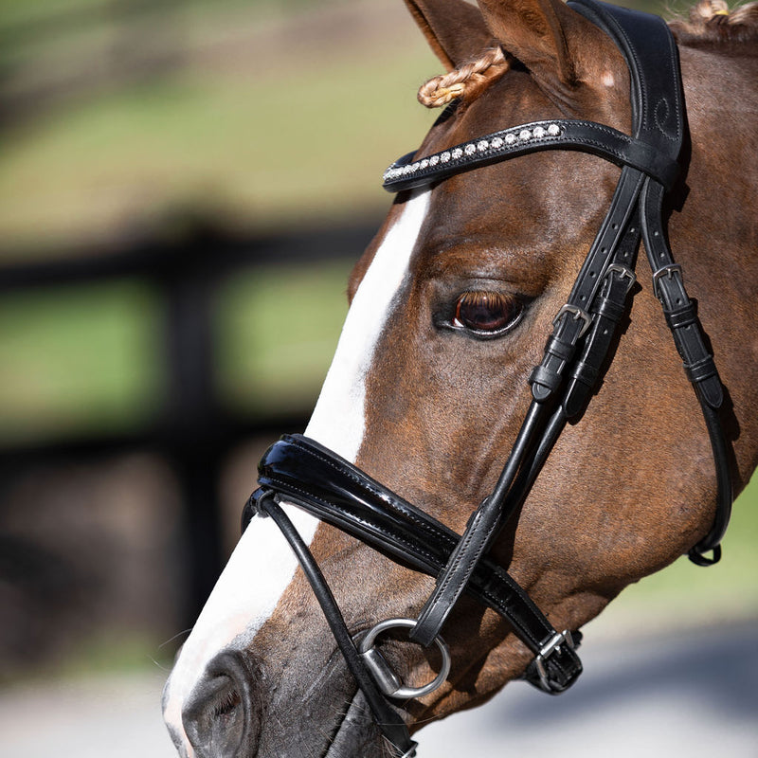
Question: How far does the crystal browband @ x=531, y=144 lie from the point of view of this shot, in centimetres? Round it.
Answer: approximately 101 centimetres

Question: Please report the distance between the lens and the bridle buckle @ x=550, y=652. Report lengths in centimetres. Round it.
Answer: approximately 104 centimetres

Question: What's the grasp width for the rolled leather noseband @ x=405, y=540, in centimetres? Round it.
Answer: approximately 4 centimetres

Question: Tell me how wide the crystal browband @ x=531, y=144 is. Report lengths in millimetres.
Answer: approximately 21 millimetres

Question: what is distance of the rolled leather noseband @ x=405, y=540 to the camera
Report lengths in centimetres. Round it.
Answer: approximately 100 centimetres

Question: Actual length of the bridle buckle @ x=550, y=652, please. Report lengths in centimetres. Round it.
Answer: approximately 4 centimetres

